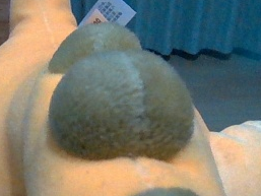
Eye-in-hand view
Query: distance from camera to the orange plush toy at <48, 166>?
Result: About 3 inches.
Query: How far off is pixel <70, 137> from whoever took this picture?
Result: About 3 inches.
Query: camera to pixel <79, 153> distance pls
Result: About 3 inches.
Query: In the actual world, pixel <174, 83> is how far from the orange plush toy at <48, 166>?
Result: About 1 inch.
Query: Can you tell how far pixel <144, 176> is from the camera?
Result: About 3 inches.
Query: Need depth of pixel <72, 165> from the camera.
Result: About 3 inches.
